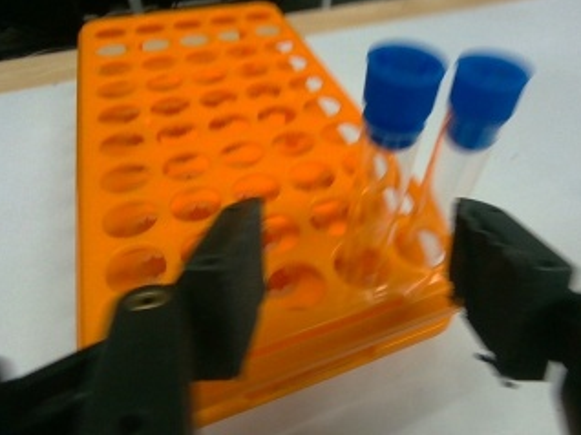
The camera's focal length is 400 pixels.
What's the span of the blue cap at (406, 70) along its longest direction?
A. 18.9 centimeters
B. 2.2 centimeters
C. 9.3 centimeters
D. 4.6 centimeters
B
How wide is the blue cap at (406, 70) where the fingers would close on it? Use cm.
1.4 centimeters
For this image, determine the depth of the blue cap at (406, 70).
A. 1.9 centimeters
B. 3.9 centimeters
C. 8.0 centimeters
D. 0.9 centimeters
C
